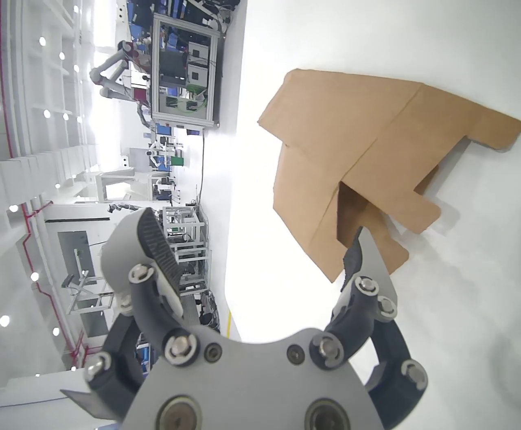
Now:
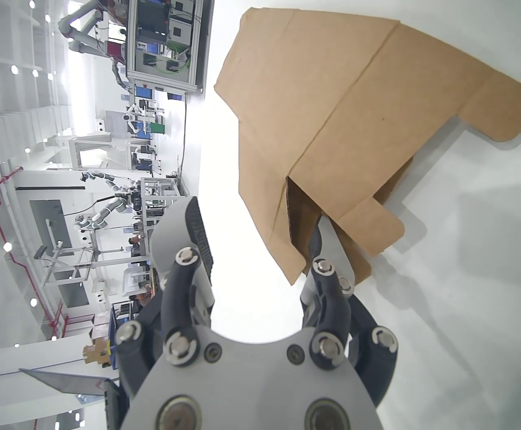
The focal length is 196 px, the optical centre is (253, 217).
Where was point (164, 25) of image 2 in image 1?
[183, 70]
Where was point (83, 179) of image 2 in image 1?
[110, 210]
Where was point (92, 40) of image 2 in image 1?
[120, 86]
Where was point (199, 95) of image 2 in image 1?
[216, 130]
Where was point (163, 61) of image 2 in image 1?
[183, 102]
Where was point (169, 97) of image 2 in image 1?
[188, 133]
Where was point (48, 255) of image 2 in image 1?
[74, 284]
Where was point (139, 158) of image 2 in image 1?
[160, 189]
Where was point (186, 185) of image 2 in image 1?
[205, 211]
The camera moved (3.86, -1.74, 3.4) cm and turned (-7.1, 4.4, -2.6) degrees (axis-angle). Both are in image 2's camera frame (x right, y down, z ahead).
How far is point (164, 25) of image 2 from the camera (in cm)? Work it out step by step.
In image 1: (183, 70)
Lens distortion: too large to triangulate
Depth ≈ 245.8 cm
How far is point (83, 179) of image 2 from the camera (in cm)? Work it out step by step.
In image 1: (110, 210)
Lens distortion: too large to triangulate
Depth ≈ 339.8 cm
